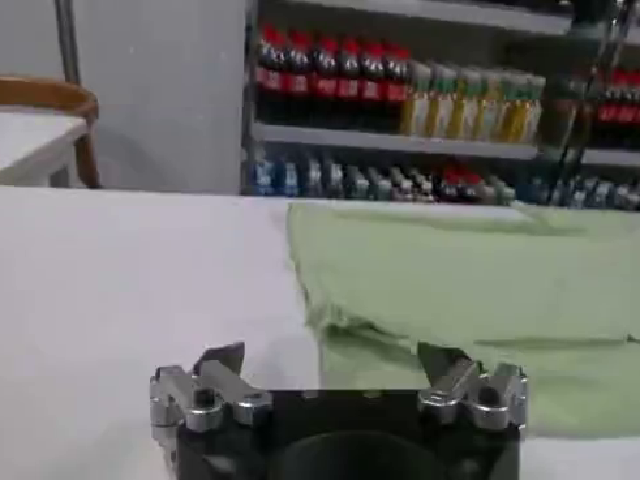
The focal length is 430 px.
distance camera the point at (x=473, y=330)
approximately 1.1 feet
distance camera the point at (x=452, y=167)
approximately 4.8 feet
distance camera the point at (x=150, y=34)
approximately 5.1 feet
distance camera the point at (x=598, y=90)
approximately 4.0 feet
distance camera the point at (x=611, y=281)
approximately 1.4 feet
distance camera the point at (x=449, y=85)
approximately 4.1 feet
